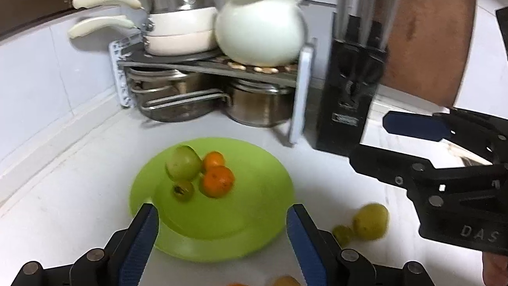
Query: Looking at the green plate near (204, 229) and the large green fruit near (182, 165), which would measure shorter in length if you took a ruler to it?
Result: the large green fruit
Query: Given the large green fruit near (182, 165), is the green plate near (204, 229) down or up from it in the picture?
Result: down
